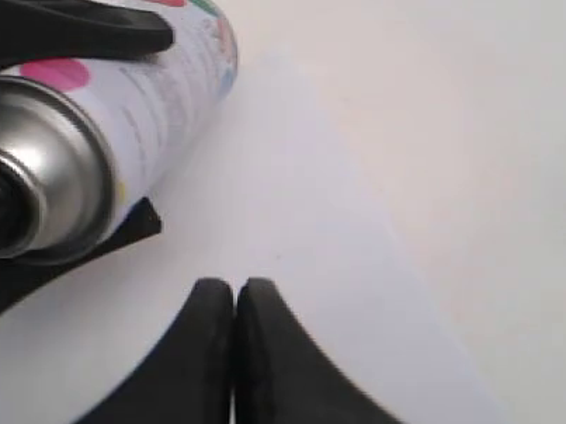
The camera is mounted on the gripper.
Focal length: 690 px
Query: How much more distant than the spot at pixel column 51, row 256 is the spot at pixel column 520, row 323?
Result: 84 mm
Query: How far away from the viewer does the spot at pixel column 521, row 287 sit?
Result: 305 mm
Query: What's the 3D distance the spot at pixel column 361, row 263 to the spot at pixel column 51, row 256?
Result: 150 mm
